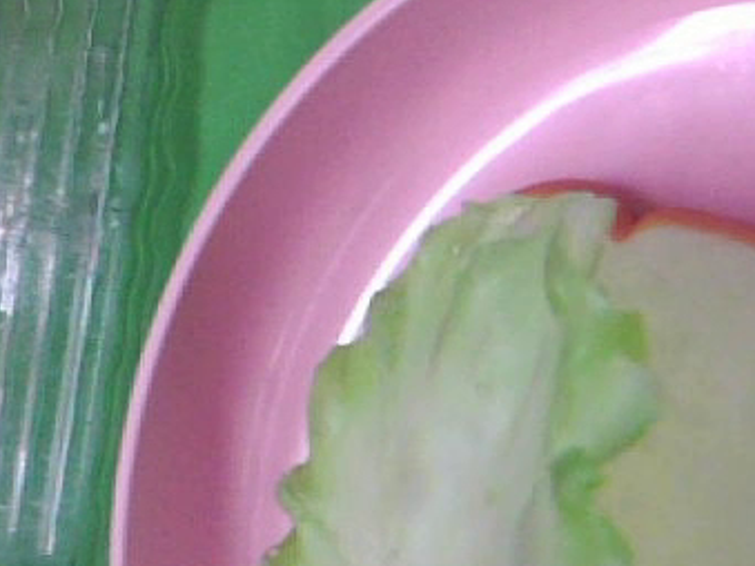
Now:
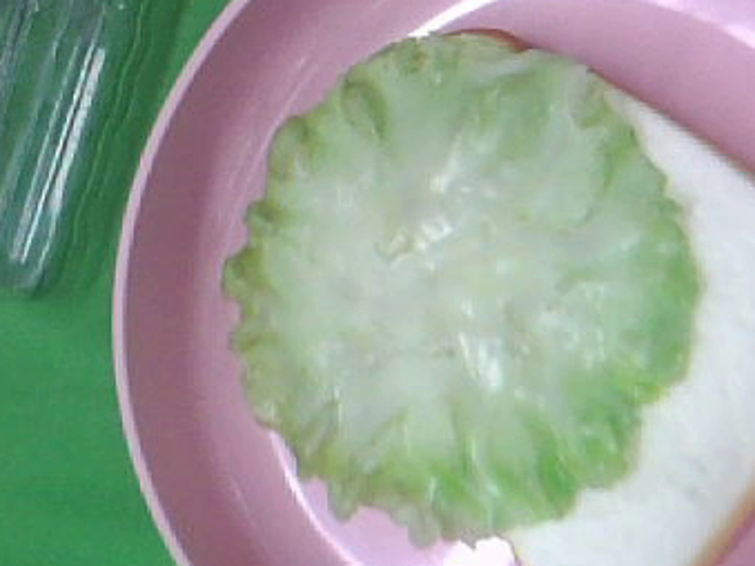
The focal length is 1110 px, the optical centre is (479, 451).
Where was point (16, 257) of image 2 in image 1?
[43, 546]
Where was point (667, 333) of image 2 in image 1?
out of view
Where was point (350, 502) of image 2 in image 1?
out of view
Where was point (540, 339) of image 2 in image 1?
out of view
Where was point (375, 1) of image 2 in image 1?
[398, 170]
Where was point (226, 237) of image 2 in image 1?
[256, 514]
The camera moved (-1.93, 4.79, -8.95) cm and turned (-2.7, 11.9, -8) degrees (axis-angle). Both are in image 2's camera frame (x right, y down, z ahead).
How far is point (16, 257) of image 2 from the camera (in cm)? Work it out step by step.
Same point in image 1: (43, 546)
Lens distortion: small
With the camera's turn undone = (43, 546) rotated by (2.7, -11.9, 8) degrees = (-256, 416)
Parallax in x = -256 - 16 = -272 px
Pixels from centre = -256 - 479 = -735 px
Depth = (focal length * move right - pixels from centre * move ahead) / parallax = (1110 * (-1.93) - (-735) * (-8.95)) / (-272) = (-2142.3 - 6578.25) / (-272) = -8720.55 / (-272) = 32.1 cm
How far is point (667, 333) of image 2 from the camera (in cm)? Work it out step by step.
Same point in image 1: out of view, so can't triangulate
Depth by eye: about 23.8 cm
